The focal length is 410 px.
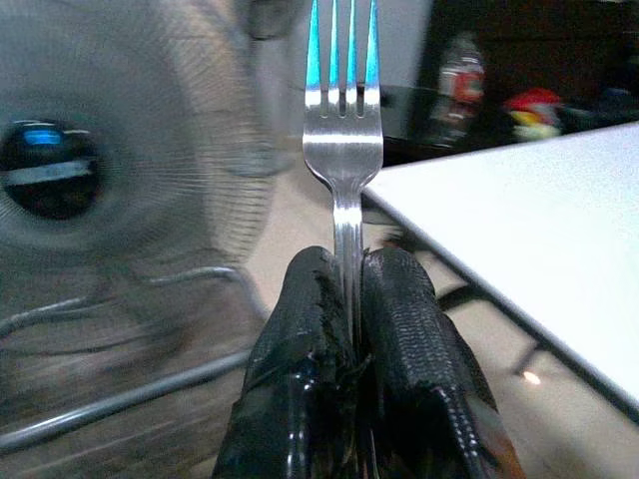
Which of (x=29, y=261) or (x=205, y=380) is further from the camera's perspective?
(x=205, y=380)

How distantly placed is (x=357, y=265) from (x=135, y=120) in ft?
1.156

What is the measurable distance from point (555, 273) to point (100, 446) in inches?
20.63

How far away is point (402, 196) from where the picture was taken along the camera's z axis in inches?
16.62

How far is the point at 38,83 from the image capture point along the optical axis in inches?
13.41

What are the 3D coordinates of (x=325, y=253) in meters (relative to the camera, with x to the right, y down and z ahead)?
(0.001, 0.004, 0.091)

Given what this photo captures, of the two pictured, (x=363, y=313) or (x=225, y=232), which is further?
(x=225, y=232)

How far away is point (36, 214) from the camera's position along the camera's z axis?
1.166 feet

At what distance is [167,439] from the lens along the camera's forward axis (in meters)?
0.504

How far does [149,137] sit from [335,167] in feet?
1.079

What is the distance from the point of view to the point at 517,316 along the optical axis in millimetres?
301

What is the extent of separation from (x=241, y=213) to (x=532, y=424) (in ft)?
2.706

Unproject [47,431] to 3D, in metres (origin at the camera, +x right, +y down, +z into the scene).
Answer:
(-0.311, 0.225, 0.461)

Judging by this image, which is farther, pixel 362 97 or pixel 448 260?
pixel 448 260

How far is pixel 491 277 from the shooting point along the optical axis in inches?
12.95

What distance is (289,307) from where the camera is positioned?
69 millimetres

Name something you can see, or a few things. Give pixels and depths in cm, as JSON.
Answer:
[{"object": "fork", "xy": [342, 151], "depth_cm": 11.4}]

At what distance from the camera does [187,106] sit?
39.6cm
